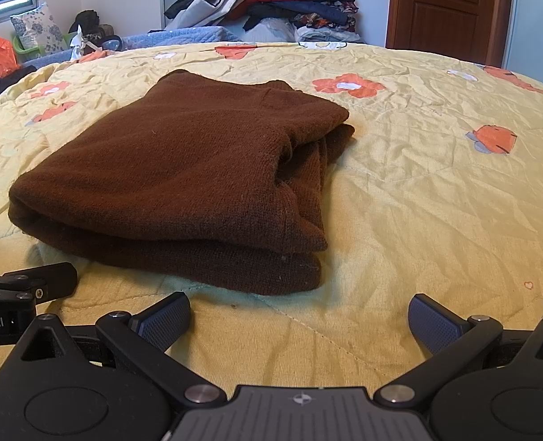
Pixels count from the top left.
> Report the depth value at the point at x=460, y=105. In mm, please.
360 millimetres
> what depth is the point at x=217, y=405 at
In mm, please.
55 millimetres
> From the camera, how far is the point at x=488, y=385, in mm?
50 millimetres
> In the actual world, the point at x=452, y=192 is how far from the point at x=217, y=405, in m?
0.215 metres
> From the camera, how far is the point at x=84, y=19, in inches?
87.9 inches
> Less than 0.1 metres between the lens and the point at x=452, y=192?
No
